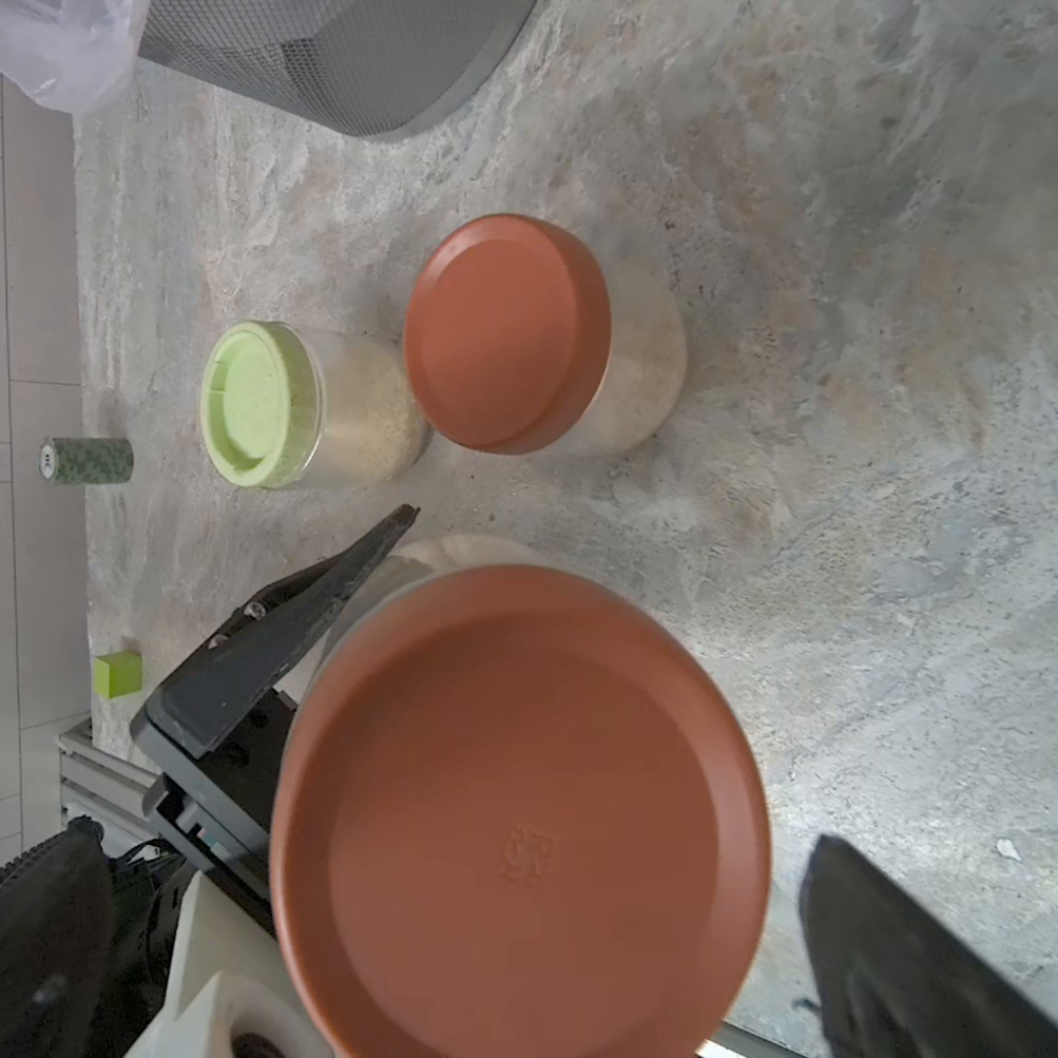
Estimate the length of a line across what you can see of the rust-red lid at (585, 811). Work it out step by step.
True size: about 7.8 cm
Edge pixels: (275, 811), (765, 811)
Size in the image = 765 - 275 = 490 px
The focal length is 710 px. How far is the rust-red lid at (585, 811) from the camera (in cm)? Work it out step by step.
Depth = focal length * true size / size in the image = 710 * 7.8 / 490 = 11.3 cm
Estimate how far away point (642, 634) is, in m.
0.116
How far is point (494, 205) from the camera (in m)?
0.398
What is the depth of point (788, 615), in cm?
30.5
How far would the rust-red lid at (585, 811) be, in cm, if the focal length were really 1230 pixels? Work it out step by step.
Depth = focal length * true size / size in the image = 1230 * 7.8 / 490 = 19.6 cm
